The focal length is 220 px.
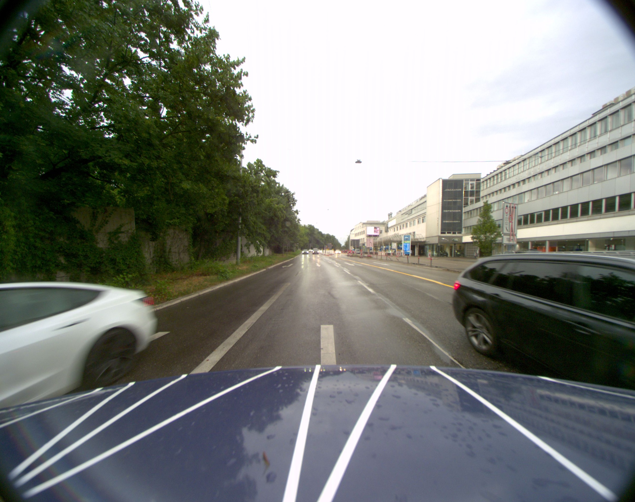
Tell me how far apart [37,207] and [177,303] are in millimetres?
4637

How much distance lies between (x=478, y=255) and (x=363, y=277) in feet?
156

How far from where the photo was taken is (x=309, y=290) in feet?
30.2

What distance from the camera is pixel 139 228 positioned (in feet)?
37.6

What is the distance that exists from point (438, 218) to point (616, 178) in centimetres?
3235

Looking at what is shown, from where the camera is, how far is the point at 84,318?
2.76 metres

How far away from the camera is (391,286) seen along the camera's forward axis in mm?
9762

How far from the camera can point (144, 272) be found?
9223mm

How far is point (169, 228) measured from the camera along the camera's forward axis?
12899mm

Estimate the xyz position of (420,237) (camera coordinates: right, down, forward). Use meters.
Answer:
(28.02, -4.38, 61.73)

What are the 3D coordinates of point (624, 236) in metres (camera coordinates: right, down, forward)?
(29.42, -1.67, 21.45)

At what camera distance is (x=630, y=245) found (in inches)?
947

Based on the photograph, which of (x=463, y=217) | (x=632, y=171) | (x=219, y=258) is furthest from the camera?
(x=463, y=217)

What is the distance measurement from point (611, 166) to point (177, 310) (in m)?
40.2

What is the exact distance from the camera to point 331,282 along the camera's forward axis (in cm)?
1128

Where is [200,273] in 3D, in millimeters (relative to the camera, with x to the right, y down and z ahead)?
(-7015, 1158, 13211)

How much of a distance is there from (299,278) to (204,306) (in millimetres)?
6338

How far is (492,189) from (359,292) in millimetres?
56391

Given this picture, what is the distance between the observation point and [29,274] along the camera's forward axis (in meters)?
6.31

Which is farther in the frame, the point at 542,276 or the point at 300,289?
the point at 300,289

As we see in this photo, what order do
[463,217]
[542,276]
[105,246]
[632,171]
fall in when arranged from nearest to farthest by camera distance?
[542,276] → [105,246] → [632,171] → [463,217]

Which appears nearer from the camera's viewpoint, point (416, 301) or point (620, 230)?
point (416, 301)

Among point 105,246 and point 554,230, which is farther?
point 554,230
